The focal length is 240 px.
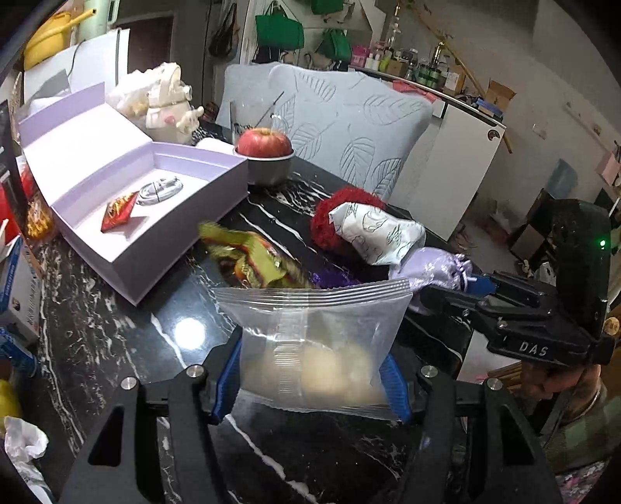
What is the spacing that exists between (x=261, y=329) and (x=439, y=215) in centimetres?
169.2

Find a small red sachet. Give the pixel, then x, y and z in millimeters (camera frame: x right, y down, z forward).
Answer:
(118, 211), at (-231, -61, 216)

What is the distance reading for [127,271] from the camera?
0.16m

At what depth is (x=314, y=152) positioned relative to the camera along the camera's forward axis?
535 millimetres

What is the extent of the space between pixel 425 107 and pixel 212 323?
521 millimetres

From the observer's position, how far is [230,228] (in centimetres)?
27.1

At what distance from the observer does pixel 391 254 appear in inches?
7.55

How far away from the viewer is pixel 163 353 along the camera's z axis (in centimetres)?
15.8

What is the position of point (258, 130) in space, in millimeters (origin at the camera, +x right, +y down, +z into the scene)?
(-75, -193, 304)

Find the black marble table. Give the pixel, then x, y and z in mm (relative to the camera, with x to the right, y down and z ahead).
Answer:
(128,341), at (-157, 69, 155)

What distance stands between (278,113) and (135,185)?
0.41 meters

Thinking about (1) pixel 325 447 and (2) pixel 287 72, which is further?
(2) pixel 287 72

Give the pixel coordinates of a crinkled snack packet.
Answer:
(252, 260)

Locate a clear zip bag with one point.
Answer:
(316, 345)

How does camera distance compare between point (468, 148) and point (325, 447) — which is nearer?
point (325, 447)

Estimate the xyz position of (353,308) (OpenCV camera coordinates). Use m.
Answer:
(0.018, 0.019, 0.097)

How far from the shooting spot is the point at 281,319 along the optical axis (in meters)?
0.09

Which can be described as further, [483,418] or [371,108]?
[371,108]

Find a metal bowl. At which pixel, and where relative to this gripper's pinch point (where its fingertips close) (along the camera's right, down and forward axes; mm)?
(267, 172), offset (-58, -161, 182)

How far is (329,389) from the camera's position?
86 millimetres

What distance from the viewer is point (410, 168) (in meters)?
1.42

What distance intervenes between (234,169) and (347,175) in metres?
0.32
